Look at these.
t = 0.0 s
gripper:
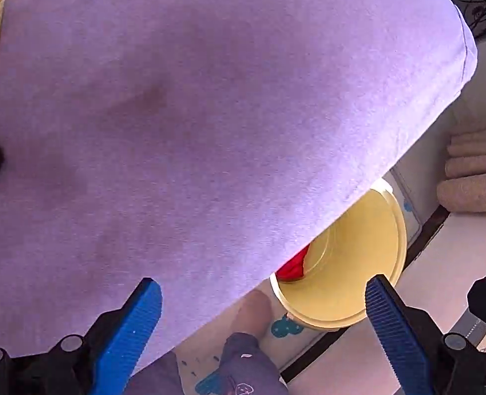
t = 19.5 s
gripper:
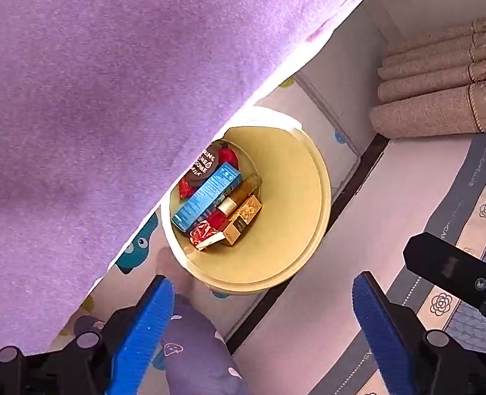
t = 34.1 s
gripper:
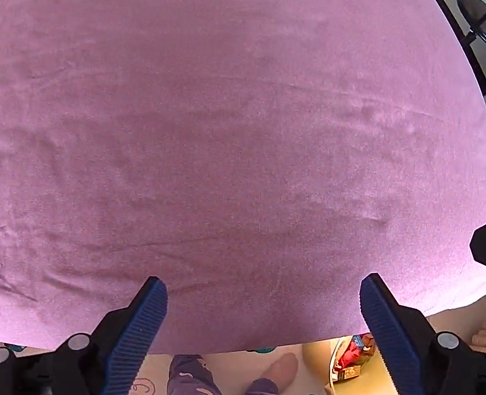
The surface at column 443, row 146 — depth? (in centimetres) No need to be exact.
46 cm.
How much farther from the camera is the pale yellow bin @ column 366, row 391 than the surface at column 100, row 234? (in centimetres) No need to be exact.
32 cm.
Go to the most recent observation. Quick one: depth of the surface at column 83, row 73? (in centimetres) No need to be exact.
42 cm.
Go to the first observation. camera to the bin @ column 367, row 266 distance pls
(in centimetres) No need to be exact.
62 cm.
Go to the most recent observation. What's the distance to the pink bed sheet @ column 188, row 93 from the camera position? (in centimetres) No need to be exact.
43 cm.
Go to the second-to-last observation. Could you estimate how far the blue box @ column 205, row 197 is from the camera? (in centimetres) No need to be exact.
65 cm.
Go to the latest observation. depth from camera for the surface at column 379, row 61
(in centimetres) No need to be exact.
50 cm.
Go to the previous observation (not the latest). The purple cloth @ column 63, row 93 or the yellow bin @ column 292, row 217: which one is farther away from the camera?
The yellow bin.
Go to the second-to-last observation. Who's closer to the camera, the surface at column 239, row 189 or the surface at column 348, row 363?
The surface at column 348, row 363.
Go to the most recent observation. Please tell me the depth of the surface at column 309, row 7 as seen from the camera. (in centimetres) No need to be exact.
51 cm.
